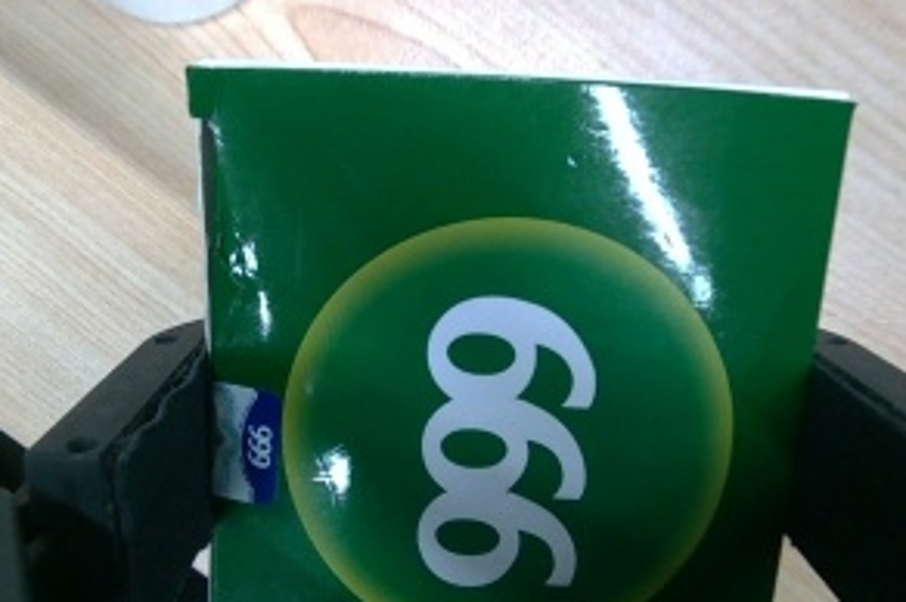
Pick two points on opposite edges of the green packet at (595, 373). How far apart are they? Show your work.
Actual span ≈ 7.2 cm
Endpoints: (215, 373), (805, 373)
Span in pixels = 805 - 215 = 590 px
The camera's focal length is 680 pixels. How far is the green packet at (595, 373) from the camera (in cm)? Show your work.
Depth = focal length · actual span / span in pixels = 680 · 7.2 / 590 = 8.3 cm
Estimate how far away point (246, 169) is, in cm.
7.9
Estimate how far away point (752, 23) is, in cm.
15.6
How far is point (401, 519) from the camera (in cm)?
8.4
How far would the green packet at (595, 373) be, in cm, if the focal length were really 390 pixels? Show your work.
Depth = focal length · actual span / span in pixels = 390 · 7.2 / 590 = 4.8 cm
